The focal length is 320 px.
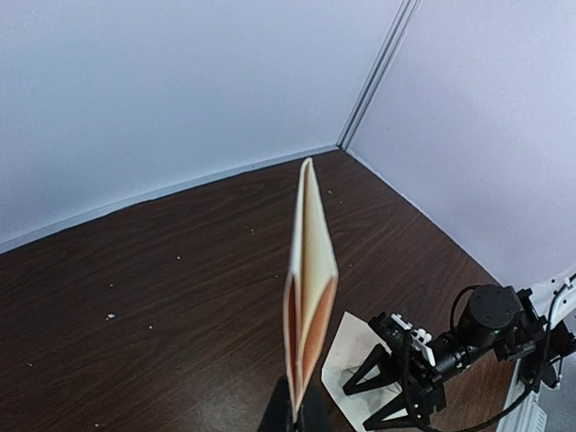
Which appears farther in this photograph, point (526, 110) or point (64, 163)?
point (526, 110)

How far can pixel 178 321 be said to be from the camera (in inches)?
14.98

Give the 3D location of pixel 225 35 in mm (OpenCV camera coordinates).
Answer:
(-101, -291, 449)

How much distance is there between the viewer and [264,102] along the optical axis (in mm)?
617

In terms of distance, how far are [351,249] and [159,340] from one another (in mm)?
382

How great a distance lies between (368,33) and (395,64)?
14.0 centimetres

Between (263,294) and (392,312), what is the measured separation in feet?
0.749

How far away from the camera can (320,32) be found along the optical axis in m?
0.584

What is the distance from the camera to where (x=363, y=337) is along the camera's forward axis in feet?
1.473

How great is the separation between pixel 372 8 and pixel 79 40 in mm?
629

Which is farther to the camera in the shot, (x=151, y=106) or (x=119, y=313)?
(x=151, y=106)

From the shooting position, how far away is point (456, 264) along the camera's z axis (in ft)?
2.214

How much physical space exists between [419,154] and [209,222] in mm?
600

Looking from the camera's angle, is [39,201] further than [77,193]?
No

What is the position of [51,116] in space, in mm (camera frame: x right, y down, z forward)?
(-315, -135, 328)

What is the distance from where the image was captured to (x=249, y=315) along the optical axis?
424mm

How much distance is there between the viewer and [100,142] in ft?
1.358

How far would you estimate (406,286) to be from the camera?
1.851 feet

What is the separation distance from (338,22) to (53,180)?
0.621m

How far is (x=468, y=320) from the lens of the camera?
0.303m

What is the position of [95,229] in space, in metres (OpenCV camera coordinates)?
(-0.303, 0.019, 0.437)

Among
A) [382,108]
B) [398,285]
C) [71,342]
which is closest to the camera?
[71,342]

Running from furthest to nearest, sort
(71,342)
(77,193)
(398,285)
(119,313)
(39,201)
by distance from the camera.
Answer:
(398,285) → (77,193) → (39,201) → (119,313) → (71,342)
